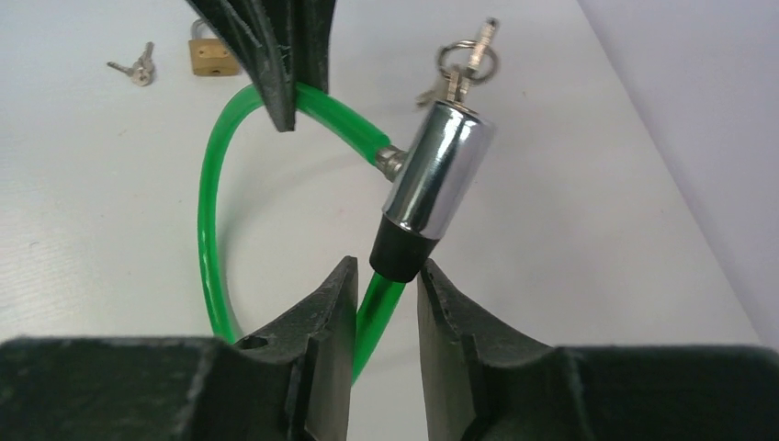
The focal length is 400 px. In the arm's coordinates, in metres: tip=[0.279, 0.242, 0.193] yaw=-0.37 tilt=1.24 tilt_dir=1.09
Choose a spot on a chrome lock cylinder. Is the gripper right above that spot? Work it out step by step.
Chrome lock cylinder: at (440, 169)
Going straight down, the gripper lands at: (388, 265)
Offset right in the picture ≈ 0.002 m
Offset up in the picture ≈ 0.018 m
Picture right, in the arm's axes = (cos(yaw), sin(yaw)) = (cos(-0.37), sin(-0.37)) = (0.932, -0.362)
Picture up, in the arm's axes = (-sin(yaw), cos(yaw)) = (0.362, 0.932)
Move = offset right × picture right + offset up × picture up = 0.002 × (0.932, -0.362) + 0.018 × (0.362, 0.932) = (0.008, 0.016) m
Goal = tip + move = (0.279, 0.242) + (0.008, 0.016) = (0.287, 0.258) m
Length of the move = √(0.008² + 0.016²) = 0.018 m
Lined up (within 0.02 m)? 0.018 < 0.02, so yes
